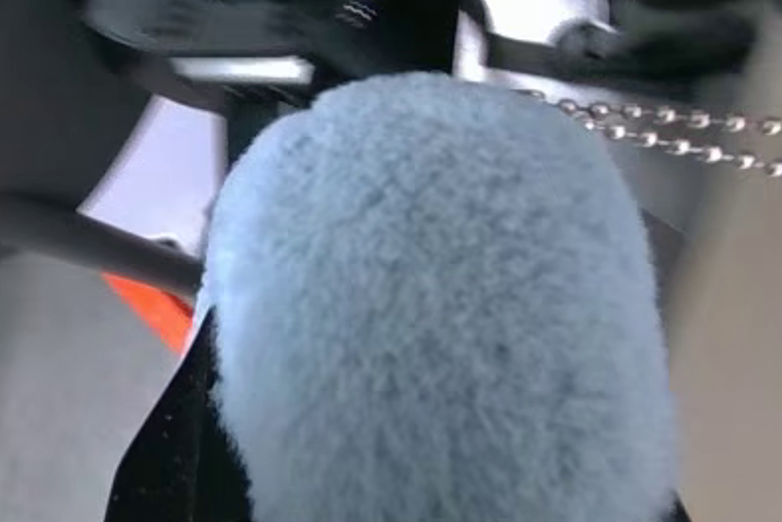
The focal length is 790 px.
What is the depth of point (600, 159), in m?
0.07
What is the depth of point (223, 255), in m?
0.07
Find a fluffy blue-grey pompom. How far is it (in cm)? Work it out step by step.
Pixel: (441, 372)
Edges: (213, 391), (669, 391)
Apparent span = 669 - 213 = 456 px
Physical span ≈ 3.6 cm
Distance = focal length · physical span / apparent span = 790 · 3.6 / 456 = 6.2 cm
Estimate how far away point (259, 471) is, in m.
0.06
